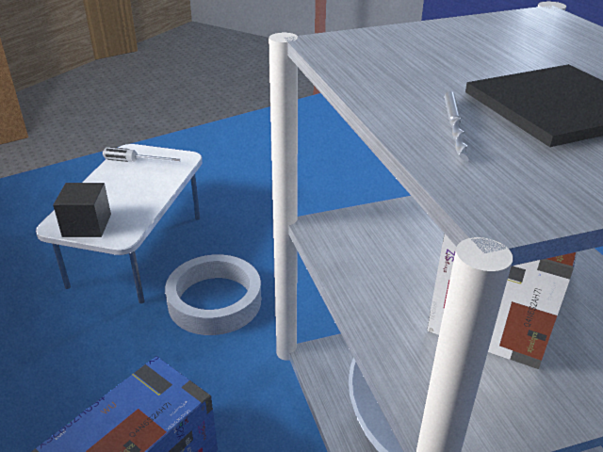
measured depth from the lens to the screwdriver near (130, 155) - 698 millimetres
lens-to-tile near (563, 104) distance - 306 millimetres
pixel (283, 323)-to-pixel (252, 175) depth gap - 300 millimetres
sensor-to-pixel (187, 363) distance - 570 millimetres
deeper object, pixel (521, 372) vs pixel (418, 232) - Pixel (418, 232)
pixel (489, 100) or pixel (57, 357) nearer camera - Pixel (489, 100)
